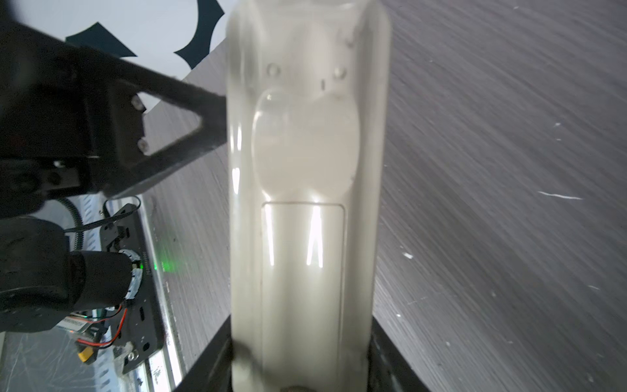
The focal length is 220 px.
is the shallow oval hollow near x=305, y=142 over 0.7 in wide yes
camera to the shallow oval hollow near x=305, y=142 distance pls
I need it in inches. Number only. 2.4
